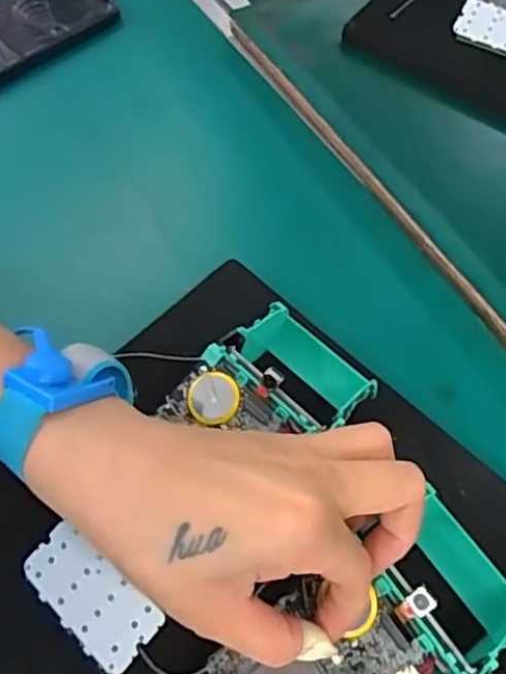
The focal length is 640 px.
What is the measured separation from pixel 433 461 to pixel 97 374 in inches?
7.11

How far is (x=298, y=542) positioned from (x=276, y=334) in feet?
0.507

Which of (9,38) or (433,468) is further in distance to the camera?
(9,38)

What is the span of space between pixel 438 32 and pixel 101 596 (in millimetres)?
440

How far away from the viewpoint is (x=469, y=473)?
1.073ft

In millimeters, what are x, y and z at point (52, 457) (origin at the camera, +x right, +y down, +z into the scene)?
(-67, 40, 223)

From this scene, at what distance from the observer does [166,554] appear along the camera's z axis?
8.32 inches

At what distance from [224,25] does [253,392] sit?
13.06 inches

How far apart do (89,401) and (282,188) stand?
1.595ft

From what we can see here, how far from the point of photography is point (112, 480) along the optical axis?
219 millimetres

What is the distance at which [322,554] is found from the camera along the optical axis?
21.9 cm

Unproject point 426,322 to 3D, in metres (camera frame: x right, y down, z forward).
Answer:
(0.105, -0.009, 0.384)

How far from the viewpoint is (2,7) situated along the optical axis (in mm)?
643

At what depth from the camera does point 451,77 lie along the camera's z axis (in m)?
0.461

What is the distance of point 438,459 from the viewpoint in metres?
0.330

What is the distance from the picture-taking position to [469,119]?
0.445m

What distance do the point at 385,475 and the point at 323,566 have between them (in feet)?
0.136

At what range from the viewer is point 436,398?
354mm

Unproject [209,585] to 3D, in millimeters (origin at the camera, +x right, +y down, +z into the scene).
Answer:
(-14, 82, 221)
